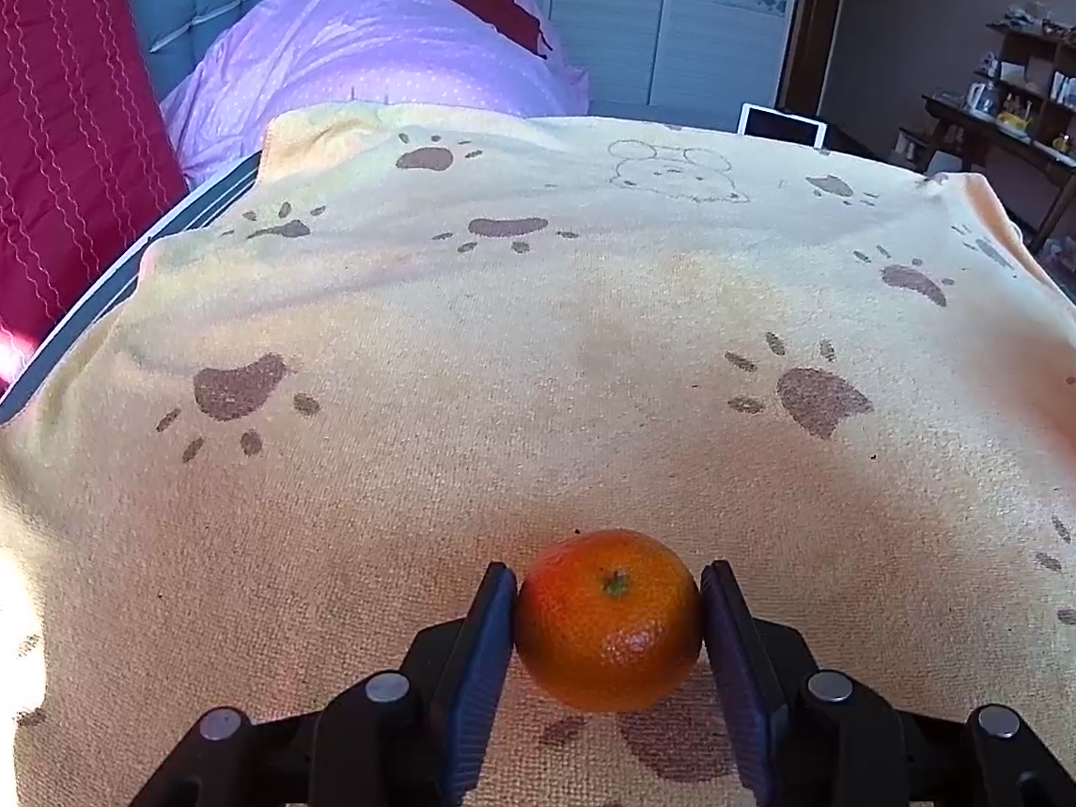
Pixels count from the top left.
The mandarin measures 0.037m across.
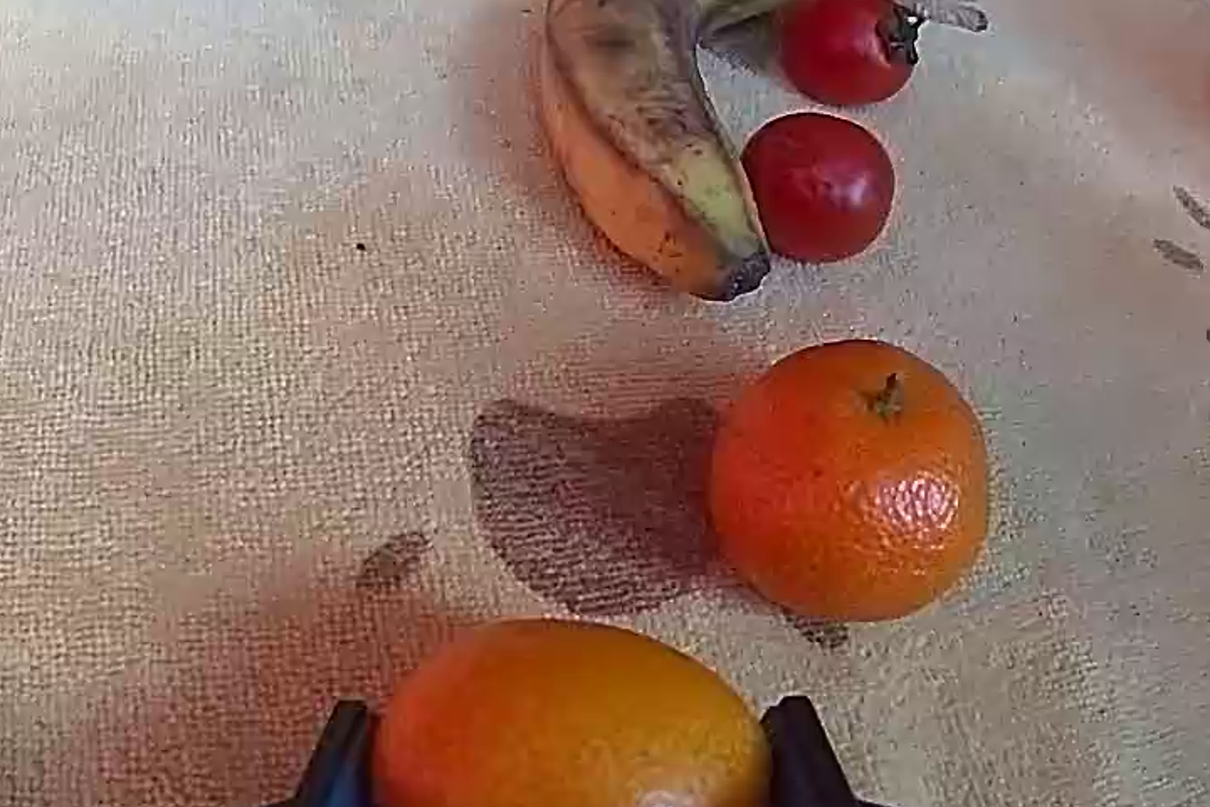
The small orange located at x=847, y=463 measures 0.039m across.
